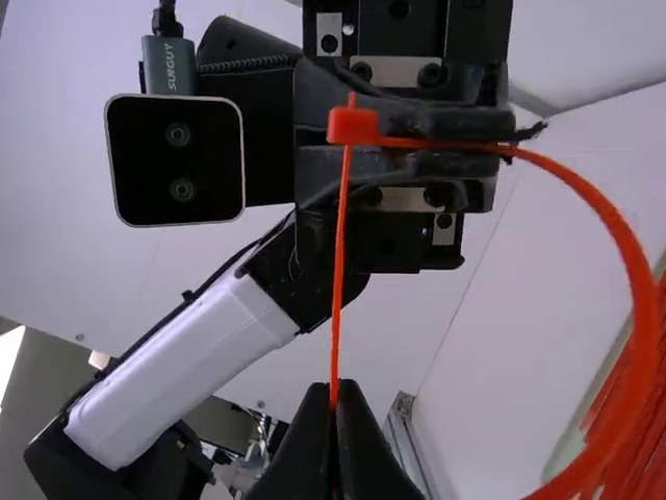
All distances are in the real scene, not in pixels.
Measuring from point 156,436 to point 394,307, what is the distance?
599 mm

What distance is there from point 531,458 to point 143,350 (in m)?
0.452

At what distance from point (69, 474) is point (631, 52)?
2.441 ft

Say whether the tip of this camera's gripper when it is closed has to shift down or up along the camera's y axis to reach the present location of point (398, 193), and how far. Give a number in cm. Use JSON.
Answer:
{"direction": "up", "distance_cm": 5.6}

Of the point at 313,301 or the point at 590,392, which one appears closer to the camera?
the point at 313,301

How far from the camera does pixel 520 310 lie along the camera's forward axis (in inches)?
24.35

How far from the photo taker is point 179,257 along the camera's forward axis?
0.798 m

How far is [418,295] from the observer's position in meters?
0.828

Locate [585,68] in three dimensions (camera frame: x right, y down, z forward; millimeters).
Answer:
(375, -279, 603)

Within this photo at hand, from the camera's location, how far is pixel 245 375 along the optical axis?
0.845m

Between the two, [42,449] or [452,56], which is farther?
[42,449]

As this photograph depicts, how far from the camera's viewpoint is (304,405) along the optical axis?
0.259ft

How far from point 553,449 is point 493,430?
120 mm

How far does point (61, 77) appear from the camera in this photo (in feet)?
2.421

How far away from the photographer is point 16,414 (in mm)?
2809

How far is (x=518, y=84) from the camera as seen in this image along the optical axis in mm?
749

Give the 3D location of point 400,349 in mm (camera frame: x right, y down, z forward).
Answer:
(136, 195, 844)

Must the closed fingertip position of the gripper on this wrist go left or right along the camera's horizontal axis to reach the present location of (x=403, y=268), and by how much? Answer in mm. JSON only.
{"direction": "right", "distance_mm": 27}

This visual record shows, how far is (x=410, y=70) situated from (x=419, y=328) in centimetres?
75.1

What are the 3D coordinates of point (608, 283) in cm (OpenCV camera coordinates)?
(32.0, 3.4, 47.2)

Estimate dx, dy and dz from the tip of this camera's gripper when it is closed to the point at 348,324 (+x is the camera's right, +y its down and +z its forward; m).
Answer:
(0.027, 0.107, 0.739)

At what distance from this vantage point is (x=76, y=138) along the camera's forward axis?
756 millimetres

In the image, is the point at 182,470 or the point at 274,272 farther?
the point at 182,470

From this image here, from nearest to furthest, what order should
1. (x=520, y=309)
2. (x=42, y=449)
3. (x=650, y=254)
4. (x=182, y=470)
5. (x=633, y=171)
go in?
(x=42, y=449) < (x=182, y=470) < (x=650, y=254) < (x=633, y=171) < (x=520, y=309)

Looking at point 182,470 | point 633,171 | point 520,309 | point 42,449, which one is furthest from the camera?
point 520,309

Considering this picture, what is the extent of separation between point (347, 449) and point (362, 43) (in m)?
0.132

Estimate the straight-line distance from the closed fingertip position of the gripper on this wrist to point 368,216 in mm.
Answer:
82
